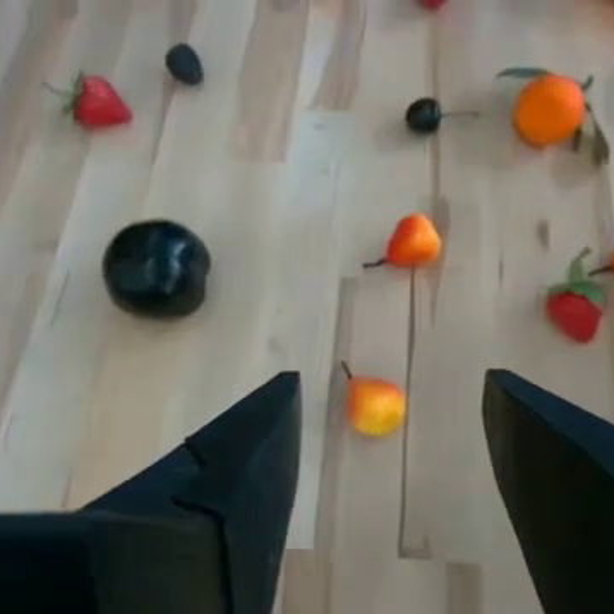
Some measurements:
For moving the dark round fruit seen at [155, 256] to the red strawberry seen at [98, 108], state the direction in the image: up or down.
up
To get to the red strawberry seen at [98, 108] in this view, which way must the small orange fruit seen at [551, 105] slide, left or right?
left
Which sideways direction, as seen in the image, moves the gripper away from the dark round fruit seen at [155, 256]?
right
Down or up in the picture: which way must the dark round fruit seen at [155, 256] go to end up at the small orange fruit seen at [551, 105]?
up
